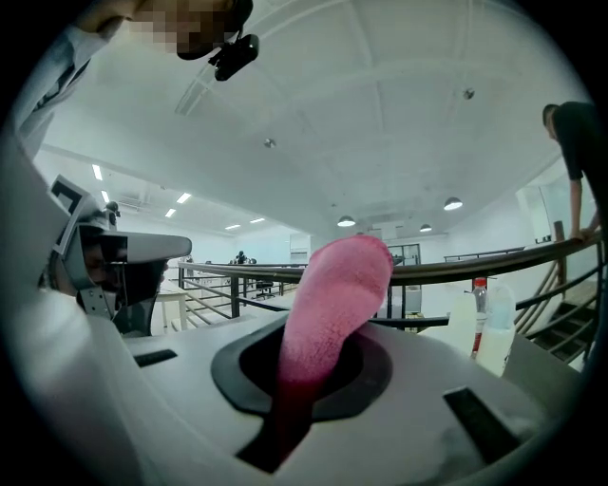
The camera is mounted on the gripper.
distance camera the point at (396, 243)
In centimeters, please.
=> Maybe 635.5 centimeters.
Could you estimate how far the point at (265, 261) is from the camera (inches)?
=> Roughly 247.6 inches.
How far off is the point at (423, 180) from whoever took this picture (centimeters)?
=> Maybe 348.0 centimeters.
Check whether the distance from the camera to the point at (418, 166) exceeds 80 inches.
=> yes
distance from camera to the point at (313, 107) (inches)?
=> That's 76.7 inches.
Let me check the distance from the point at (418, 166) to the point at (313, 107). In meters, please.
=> Close to 3.082 meters.
